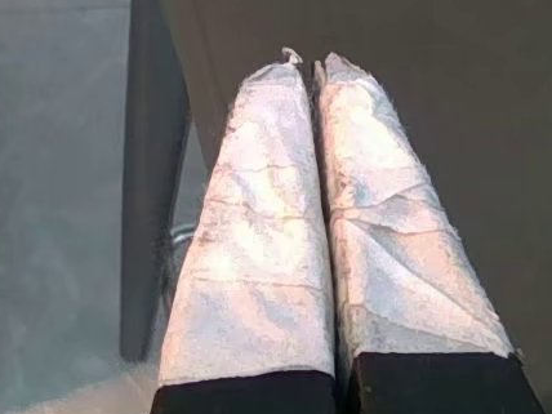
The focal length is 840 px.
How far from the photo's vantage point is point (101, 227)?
37.50 inches

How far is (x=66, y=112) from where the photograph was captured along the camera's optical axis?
3.440 ft

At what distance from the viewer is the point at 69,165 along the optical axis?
3.276ft

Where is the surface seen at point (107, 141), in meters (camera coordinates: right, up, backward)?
(-0.211, 0.084, -1.037)

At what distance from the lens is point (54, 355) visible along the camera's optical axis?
0.853 metres

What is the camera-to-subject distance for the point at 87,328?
2.875 feet

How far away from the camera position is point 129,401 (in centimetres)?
83.9

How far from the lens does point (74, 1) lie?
1174 millimetres

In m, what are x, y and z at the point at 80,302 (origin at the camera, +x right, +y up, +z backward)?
(-0.208, -0.100, -0.893)

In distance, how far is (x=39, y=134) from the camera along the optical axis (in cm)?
101.8

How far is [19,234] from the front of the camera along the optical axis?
93.0cm
